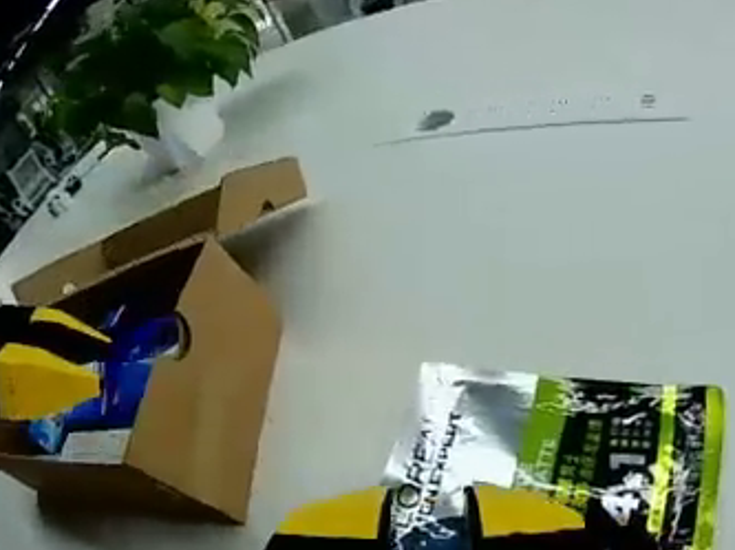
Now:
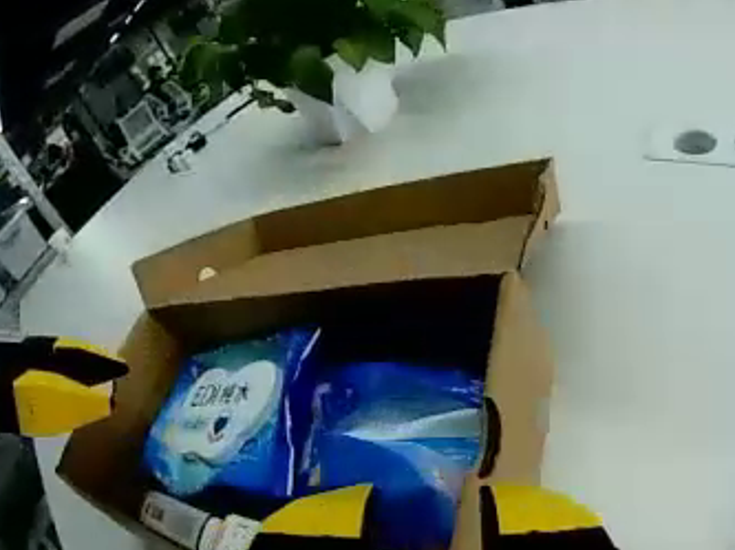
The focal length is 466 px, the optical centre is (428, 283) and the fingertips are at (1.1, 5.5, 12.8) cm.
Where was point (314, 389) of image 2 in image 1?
[131, 349]
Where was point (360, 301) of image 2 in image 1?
[141, 278]
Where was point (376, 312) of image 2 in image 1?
[152, 285]
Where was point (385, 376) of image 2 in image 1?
[161, 326]
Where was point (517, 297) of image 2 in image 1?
[212, 255]
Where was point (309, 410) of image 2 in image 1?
[120, 361]
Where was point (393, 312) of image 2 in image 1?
[161, 282]
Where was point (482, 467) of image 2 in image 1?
[173, 363]
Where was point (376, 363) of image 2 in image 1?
[157, 319]
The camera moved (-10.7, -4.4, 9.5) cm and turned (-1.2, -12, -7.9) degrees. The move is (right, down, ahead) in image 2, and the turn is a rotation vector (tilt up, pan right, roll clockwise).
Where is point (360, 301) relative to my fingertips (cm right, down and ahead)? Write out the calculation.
Match in image 1: (141, 278)
Lens distortion: too large to triangulate
Depth by eye ~ 23.4 cm
Right of the camera = (x - centre x) * depth / focal length = (360 - 428) * 23.4 / 466 = -3.4 cm
Down from the camera = (y - centre y) * depth / focal length = (301 - 283) * 23.4 / 466 = 0.9 cm
From the fingertips = (right, down, depth) - fingertips = (-3.4, 0.9, 23.4) - (1.1, 5.5, 12.8) = (-4.5, -4.6, 10.6) cm
If I closed now, would that point be between the fingertips? no
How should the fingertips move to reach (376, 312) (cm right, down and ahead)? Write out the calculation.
Match in image 1: (152, 285)
Lens distortion: too large to triangulate
Depth by eye ~ 23.6 cm
Right of the camera = (x - centre x) * depth / focal length = (376 - 428) * 23.6 / 466 = -2.6 cm
Down from the camera = (y - centre y) * depth / focal length = (312 - 283) * 23.6 / 466 = 1.5 cm
From the fingertips = (right, down, depth) - fingertips = (-2.6, 1.5, 23.6) - (1.1, 5.5, 12.8) = (-3.7, -4.0, 10.8) cm
If I closed now, would that point be between the fingertips? no
